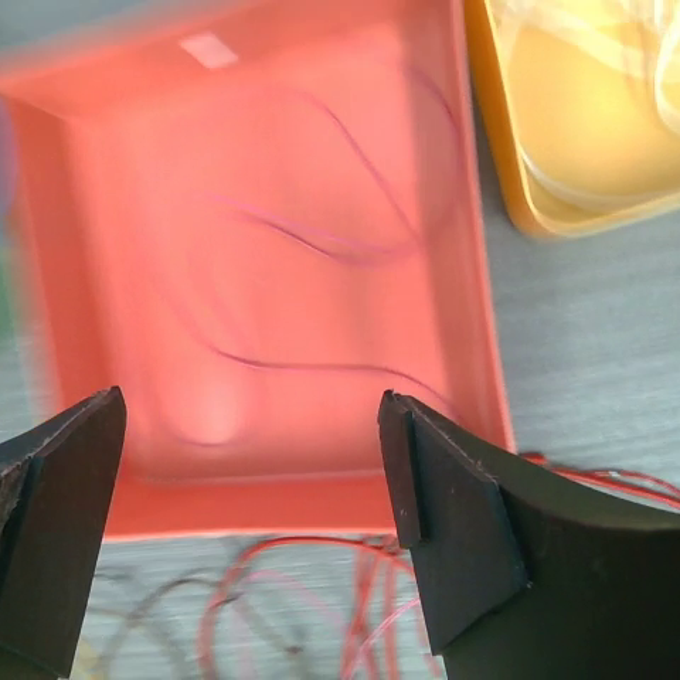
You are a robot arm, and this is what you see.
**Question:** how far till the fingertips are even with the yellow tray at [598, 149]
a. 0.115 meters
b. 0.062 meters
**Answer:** a

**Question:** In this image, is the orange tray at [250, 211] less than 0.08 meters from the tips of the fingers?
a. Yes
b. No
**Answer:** b

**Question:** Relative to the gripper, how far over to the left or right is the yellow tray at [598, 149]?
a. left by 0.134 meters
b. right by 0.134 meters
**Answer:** b

